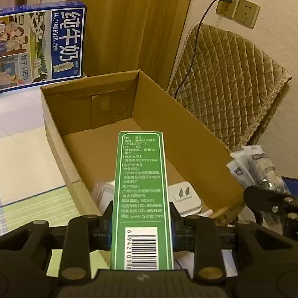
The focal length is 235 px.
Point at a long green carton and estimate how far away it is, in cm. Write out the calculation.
Location: (141, 189)
Endpoints: (113, 200), (168, 200)
Apparent size = 168 - 113 = 55 px
Physical size: about 2.9 cm
Depth = focal length * physical size / apparent size = 235 * 2.9 / 55 = 12.4 cm
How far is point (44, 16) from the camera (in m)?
0.485
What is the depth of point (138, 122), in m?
0.549
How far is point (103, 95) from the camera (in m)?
0.469
